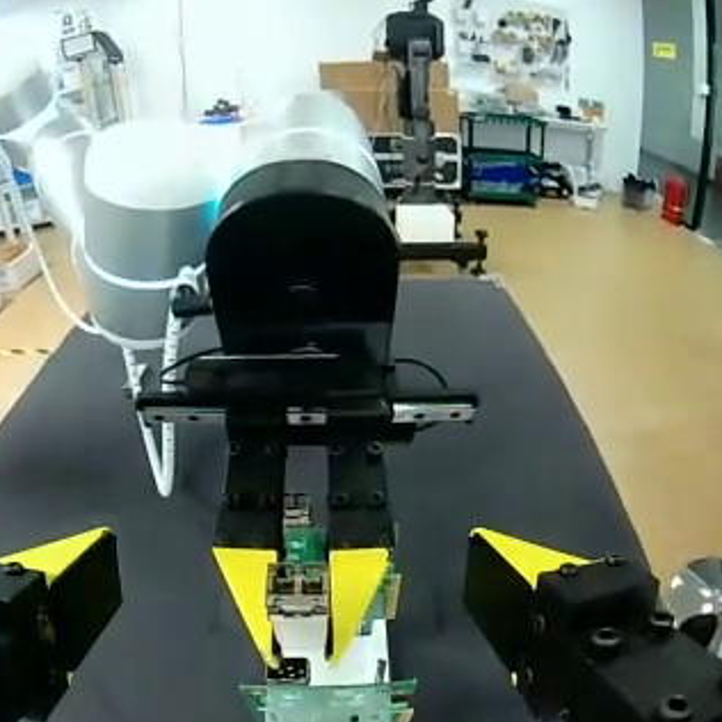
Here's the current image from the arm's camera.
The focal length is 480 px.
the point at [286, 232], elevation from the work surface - 0.274 m
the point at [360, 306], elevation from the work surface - 0.242 m
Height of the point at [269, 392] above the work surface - 0.214 m
